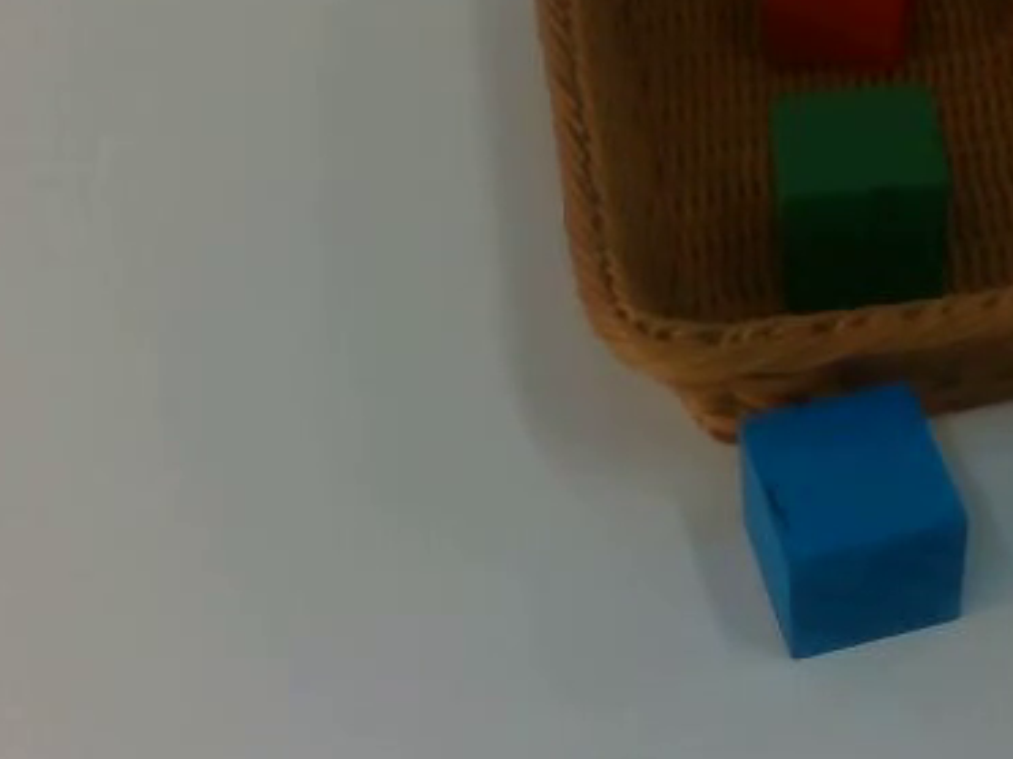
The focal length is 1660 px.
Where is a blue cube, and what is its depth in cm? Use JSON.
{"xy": [850, 520], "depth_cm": 42.7}
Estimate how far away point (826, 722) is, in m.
0.446
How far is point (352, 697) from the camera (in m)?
0.460
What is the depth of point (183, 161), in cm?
61.0
